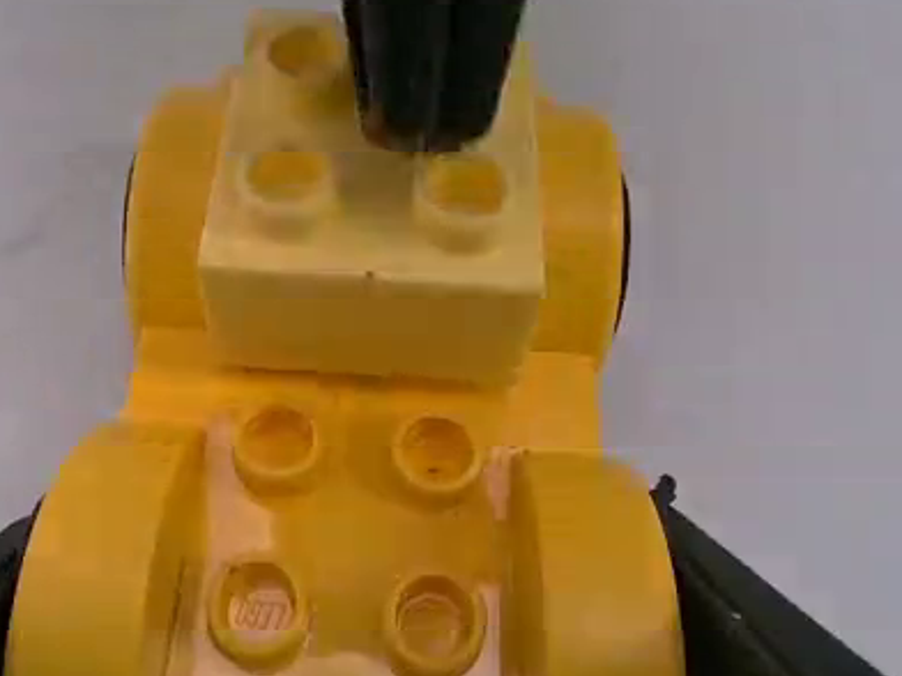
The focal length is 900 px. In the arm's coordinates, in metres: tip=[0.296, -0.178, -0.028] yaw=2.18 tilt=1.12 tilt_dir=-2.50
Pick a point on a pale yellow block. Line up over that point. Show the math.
Pale yellow block: at (369, 316)
Where the gripper would land: (341, 560)
Gap right in the picture ≈ 0.004 m
Gap up in the picture ≈ 0.017 m
Picture right, in the arm's axes = (cos(yaw), sin(yaw)) = (cos(2.18), sin(2.18)) = (-0.572, 0.820)
Picture up, in the arm's axes = (-sin(yaw), cos(yaw)) = (-0.820, -0.572)
Move = gap right × picture right + gap up × picture up = 0.004 × (-0.572, 0.820) + 0.017 × (-0.820, -0.572) = (-0.016, -0.006) m
Target = tip + move = (0.296, -0.178) + (-0.016, -0.006) = (0.280, -0.184) m
Distance to move = √((-0.016)² + (-0.006)²) = 0.017 m
Lined up before moving (within 0.02 m)? 0.017 < 0.02, so yes
